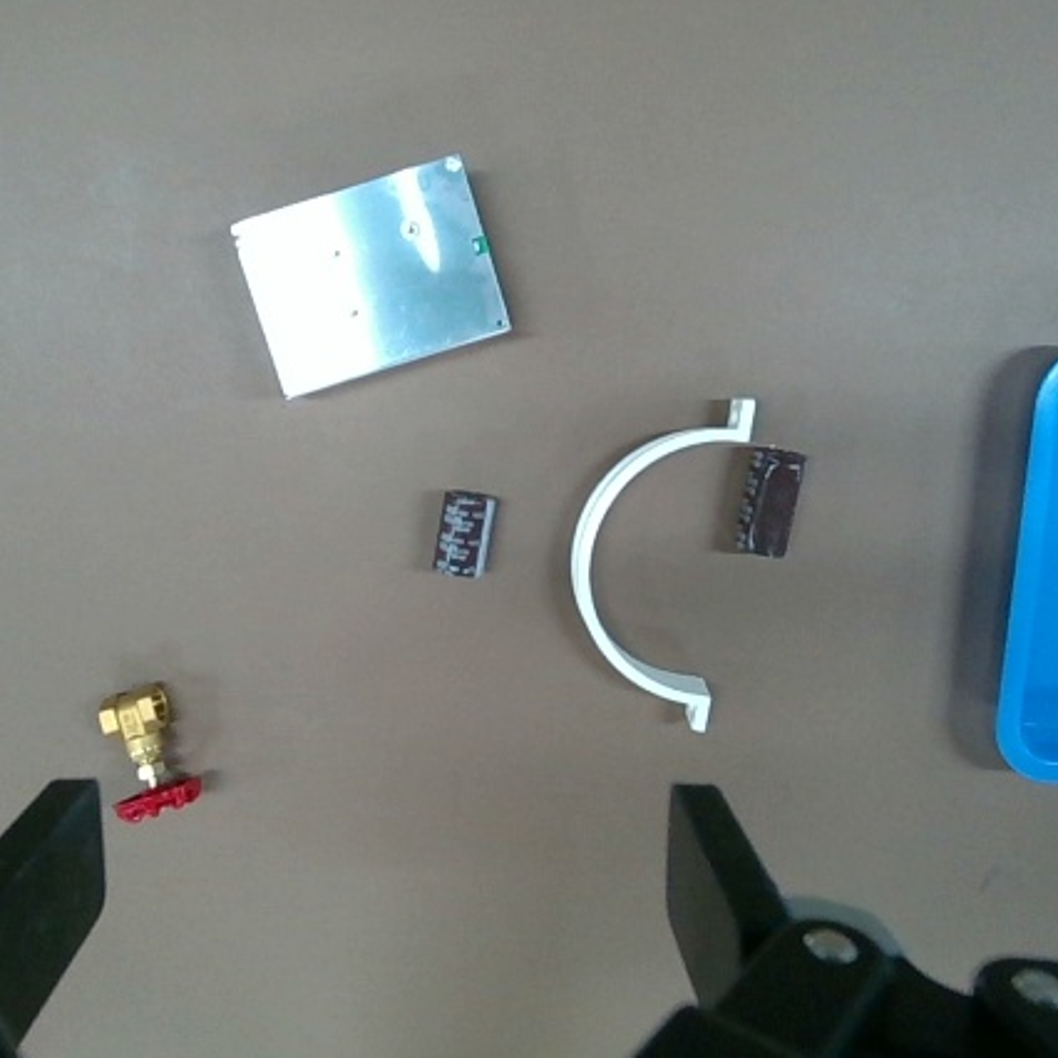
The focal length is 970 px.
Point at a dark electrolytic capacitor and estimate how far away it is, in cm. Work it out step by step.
Position in the image: (468, 535)
Edges: (458, 574), (471, 493)
Apparent size = √((471 - 458)² + (574 - 493)²) = 82 px
True size ≈ 4.8 cm
Distance = focal length × true size / apparent size = 970 × 4.8 / 82 = 56.8 cm
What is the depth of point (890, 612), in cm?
59.2
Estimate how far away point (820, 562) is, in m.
0.587
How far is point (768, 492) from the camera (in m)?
0.555
